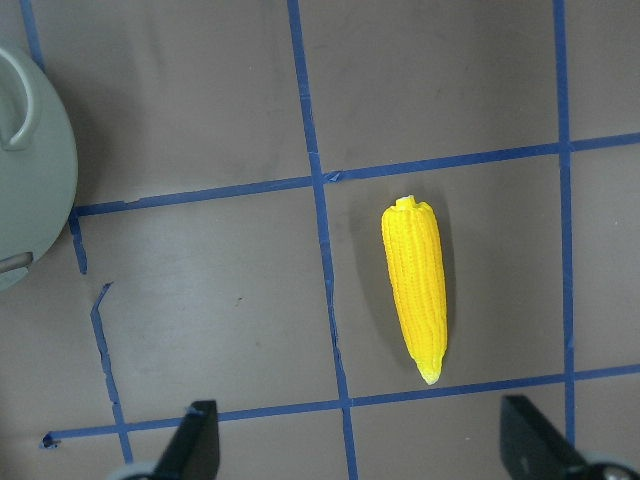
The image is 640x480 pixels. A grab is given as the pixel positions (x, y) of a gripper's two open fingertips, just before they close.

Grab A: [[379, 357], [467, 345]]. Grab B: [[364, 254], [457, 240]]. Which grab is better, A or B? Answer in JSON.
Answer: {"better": "B", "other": "off_balance"}

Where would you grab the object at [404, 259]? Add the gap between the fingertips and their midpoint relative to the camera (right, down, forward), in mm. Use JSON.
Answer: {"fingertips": [[381, 297], [453, 283]], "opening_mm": 71, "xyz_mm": [94, 48, 456]}

